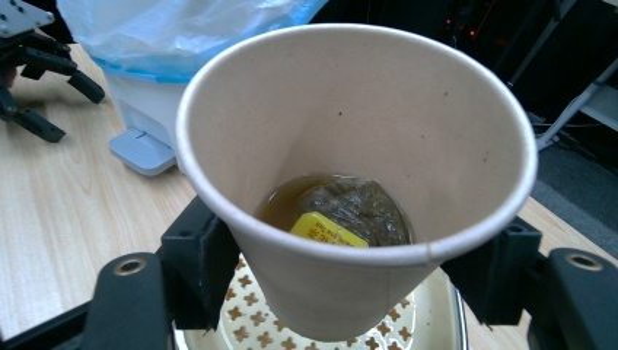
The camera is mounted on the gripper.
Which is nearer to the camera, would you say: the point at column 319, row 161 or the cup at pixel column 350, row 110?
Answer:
The cup at pixel column 350, row 110.
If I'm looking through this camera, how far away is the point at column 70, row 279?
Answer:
Around 0.262 m.
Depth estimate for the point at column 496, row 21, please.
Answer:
Around 1.769 m.
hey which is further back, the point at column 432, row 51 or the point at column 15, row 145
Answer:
The point at column 15, row 145.
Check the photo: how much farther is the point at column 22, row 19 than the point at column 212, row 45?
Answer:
Around 0.088 m.
